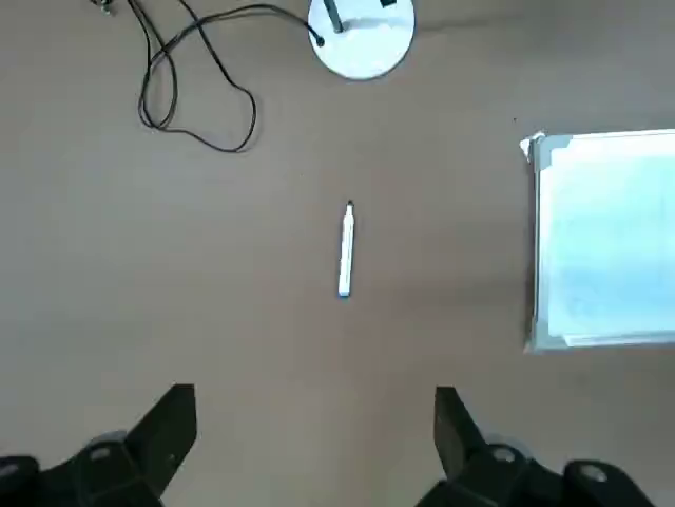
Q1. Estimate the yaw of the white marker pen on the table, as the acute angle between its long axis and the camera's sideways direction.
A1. about 86 deg

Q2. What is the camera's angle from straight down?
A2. about 8 deg

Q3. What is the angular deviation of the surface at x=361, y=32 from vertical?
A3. about 85 deg

